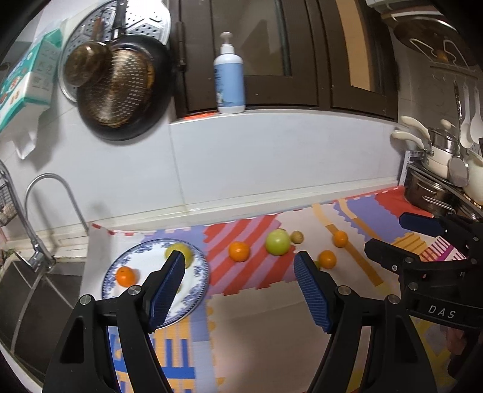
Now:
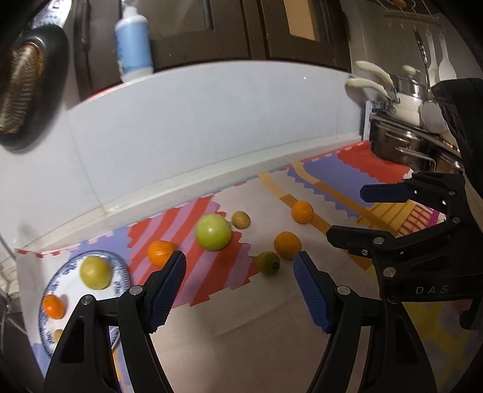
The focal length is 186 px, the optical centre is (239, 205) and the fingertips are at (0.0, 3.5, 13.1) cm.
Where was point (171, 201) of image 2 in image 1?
[244, 214]
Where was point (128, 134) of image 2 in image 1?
[221, 156]
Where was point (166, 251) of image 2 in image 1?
[243, 249]
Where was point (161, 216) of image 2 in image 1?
[234, 223]
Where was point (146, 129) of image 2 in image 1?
[236, 155]
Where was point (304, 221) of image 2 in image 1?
[340, 245]
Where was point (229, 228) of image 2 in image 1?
[289, 241]
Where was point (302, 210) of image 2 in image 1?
[340, 237]
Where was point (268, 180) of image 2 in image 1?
[318, 210]
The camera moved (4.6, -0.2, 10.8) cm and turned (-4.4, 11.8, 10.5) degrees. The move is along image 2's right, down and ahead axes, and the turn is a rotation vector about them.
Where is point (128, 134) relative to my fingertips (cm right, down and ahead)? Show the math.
Same point in image 1: (221, 156)
Lens distortion: too large to triangulate
Depth ≈ 24.5 cm
Right of the camera ≈ -17.9 cm
Down from the camera ≈ -11.5 cm
From the fingertips = (right, down, depth) − fingertips = (-17.9, -11.5, 24.5) − (0.0, 3.5, 13.1) = (-17.9, -15.0, 11.4) cm
Would the fingertips close on that exact spot? no
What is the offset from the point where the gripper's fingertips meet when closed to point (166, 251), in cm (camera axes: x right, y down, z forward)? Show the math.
Same point in image 1: (243, 249)
Lens distortion: too large to triangulate
Depth ≈ 21.8 cm
Right of the camera ≈ -9.3 cm
Down from the camera ≈ 5.8 cm
From the fingertips = (right, down, depth) − fingertips = (-9.3, 5.8, 21.8) − (0.0, 3.5, 13.1) = (-9.3, 2.3, 8.7) cm
Would the fingertips close on that exact spot? no
